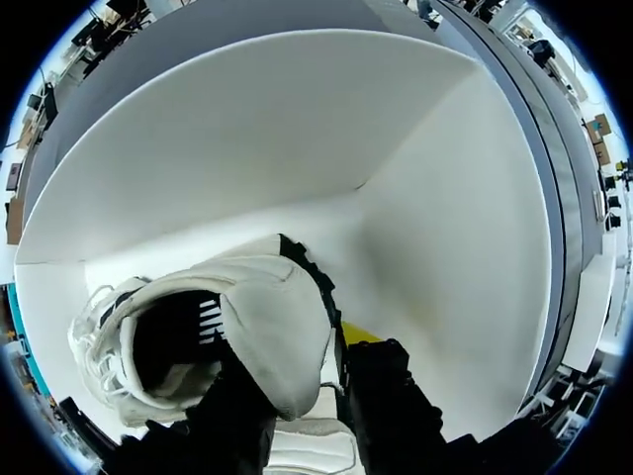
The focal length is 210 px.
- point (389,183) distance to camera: 0.109 m
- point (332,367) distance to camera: 0.161 m
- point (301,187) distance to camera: 0.127 m
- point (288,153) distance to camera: 0.080 m
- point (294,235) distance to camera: 0.164 m
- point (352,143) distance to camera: 0.081 m
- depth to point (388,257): 0.135 m
